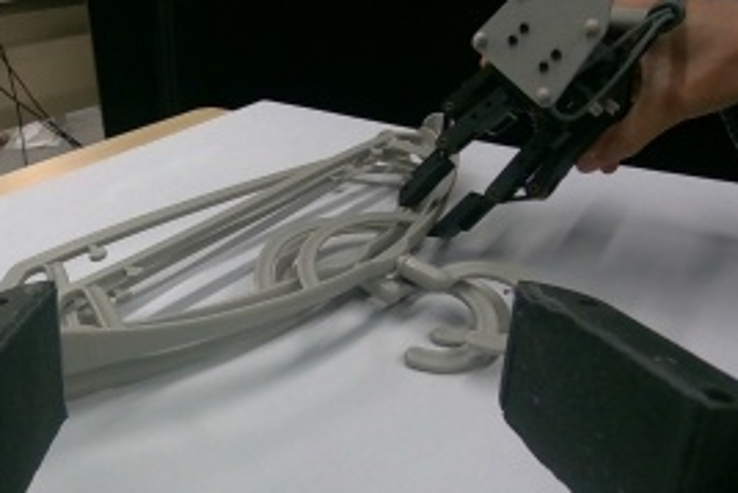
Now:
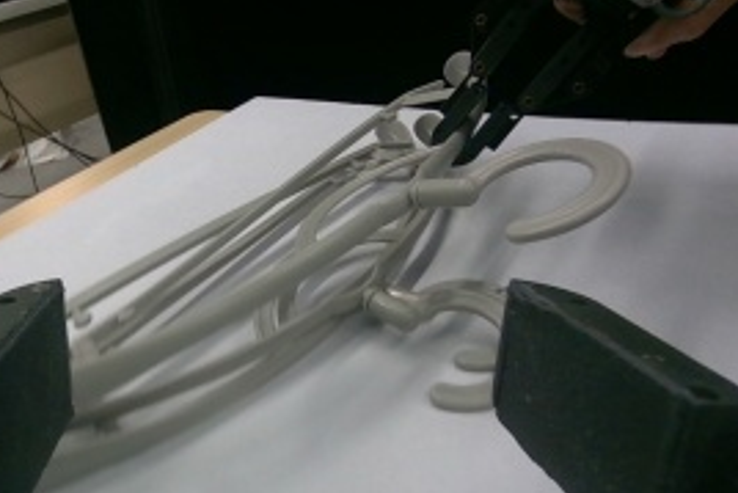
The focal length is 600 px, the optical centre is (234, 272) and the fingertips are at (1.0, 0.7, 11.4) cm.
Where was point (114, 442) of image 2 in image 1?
[113, 368]
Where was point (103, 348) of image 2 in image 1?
[110, 290]
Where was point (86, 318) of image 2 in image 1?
[101, 253]
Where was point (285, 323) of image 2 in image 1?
[280, 284]
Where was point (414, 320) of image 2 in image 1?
[400, 298]
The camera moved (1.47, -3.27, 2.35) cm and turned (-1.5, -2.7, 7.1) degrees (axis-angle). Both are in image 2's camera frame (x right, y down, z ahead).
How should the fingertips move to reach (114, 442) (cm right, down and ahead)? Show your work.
Same point in image 1: (113, 368)
Lens distortion: small
Corrected for the turn = (113, 368) rotated by (1.5, 2.7, -7.1) degrees = (154, 364)
Disparity in y = 364 - 442 = -78 px
Pixels from centre = 364 - 272 = 92 px
Depth = (focal length * move down - pixels from centre * move ahead) / disparity = (600 * (-3.27) - 92 * 2.35) / (-78) = (-1962 - 216.2) / (-78) = -2178.2 / (-78) = 27.9 cm
Right of the camera = (x - centre x) * depth / focal length = (114 - 234) * 27.9 / 600 = -5.6 cm
Down from the camera = (y - centre y) * depth / focal length = (442 - 272) * 27.9 / 600 = 7.9 cm
Offset = (right, down, depth) - fingertips = (-5.6, 7.9, 27.9) - (1.0, 0.7, 11.4) = (-6.6, 7.2, 16.5) cm
Between the fingers? no
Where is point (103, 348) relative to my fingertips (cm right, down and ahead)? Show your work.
Same point in image 1: (110, 290)
Lens distortion: small
Corrected for the turn = (110, 290) rotated by (1.5, 2.7, -7.1) degrees = (141, 288)
Disparity in y = 288 - 348 = -60 px
Pixels from centre = 288 - 272 = 16 px
Depth = (focal length * move down - pixels from centre * move ahead) / disparity = (600 * (-3.27) - 16 * 2.35) / (-60) = (-1962 - 37.6) / (-60) = -1999.6 / (-60) = 33.3 cm
Right of the camera = (x - centre x) * depth / focal length = (103 - 234) * 33.3 / 600 = -7.3 cm
Down from the camera = (y - centre y) * depth / focal length = (348 - 272) * 33.3 / 600 = 4.2 cm
Offset = (right, down, depth) - fingertips = (-7.3, 4.2, 33.3) - (1.0, 0.7, 11.4) = (-8.3, 3.5, 21.9) cm
Between the fingers? no
